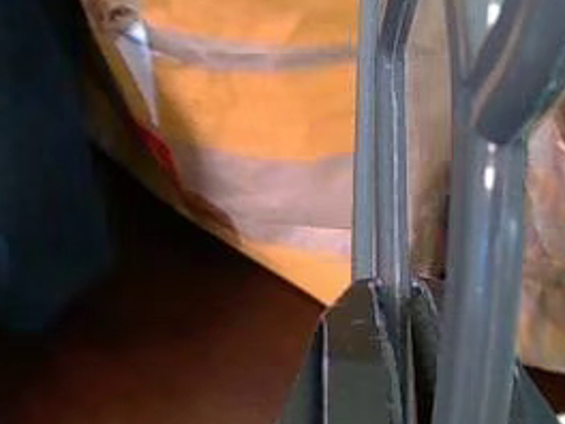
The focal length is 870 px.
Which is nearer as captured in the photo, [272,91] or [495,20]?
[495,20]

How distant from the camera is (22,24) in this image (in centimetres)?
28.5

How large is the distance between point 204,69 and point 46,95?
55 millimetres

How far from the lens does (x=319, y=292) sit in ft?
1.140

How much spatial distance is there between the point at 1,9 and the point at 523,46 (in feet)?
0.830

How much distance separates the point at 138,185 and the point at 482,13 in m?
0.340

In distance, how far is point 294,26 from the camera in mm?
262

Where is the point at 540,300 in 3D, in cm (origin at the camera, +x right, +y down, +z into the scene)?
(9.7, 3.4, 32.3)

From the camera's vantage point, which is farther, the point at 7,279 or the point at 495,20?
the point at 7,279

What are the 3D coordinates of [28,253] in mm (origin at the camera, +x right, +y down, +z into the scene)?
(-79, 13, 276)

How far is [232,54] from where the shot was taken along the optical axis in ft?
0.888

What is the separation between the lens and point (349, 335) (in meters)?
0.086

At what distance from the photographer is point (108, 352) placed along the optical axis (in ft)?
1.053

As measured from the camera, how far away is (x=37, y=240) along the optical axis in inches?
11.06

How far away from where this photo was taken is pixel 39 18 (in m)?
0.291

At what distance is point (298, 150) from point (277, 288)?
0.080 metres
